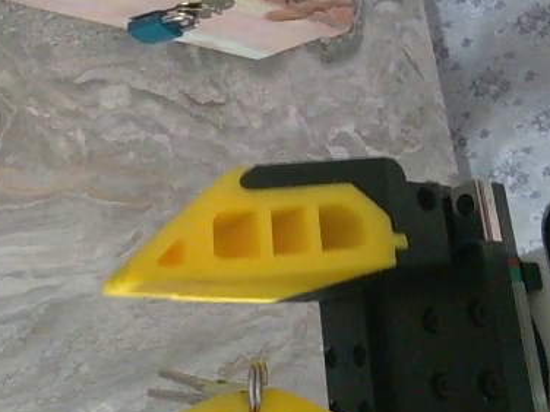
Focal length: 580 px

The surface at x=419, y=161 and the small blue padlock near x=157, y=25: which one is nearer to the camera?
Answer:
The small blue padlock near x=157, y=25.
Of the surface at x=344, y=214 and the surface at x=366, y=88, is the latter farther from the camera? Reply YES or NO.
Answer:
YES.
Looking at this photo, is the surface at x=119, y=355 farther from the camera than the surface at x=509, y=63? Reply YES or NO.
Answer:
NO.
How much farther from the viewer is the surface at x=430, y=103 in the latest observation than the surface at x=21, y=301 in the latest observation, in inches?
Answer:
Roughly 14.4 inches.
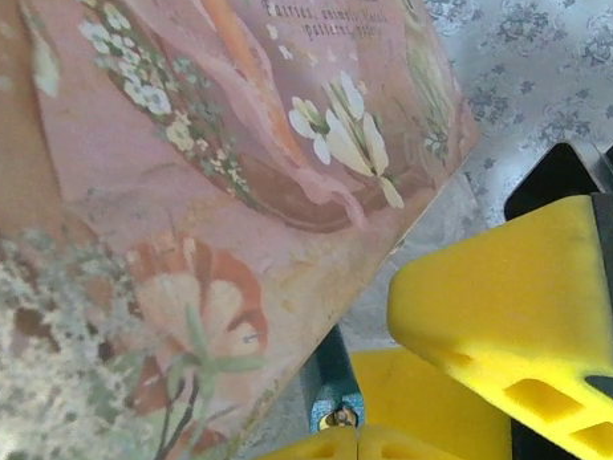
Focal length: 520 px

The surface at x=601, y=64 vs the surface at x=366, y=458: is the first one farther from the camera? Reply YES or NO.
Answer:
YES.
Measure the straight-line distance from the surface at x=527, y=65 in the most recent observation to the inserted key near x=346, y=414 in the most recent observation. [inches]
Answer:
Roughly 20.6 inches.
